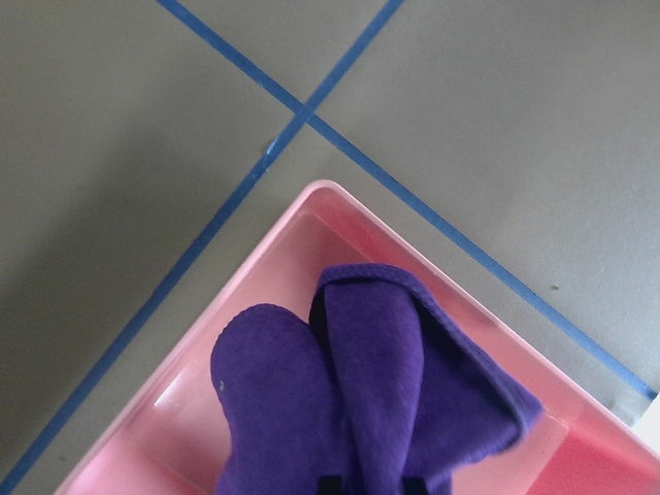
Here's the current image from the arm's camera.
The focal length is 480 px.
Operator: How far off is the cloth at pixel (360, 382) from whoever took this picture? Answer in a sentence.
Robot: I'd say 7.6 inches.
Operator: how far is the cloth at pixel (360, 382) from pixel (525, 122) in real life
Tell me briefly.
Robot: About 12.4 inches, straight-line.
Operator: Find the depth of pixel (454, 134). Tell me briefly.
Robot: Estimated at 15.9 inches.
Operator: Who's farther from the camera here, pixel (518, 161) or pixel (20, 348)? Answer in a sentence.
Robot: The farther one is pixel (518, 161).
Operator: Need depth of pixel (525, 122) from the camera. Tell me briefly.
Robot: Close to 16.3 inches.
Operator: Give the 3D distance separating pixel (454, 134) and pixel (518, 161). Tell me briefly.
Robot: Around 2.5 inches, point to point.
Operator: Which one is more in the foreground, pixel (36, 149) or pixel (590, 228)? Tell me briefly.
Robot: Looks like pixel (36, 149).
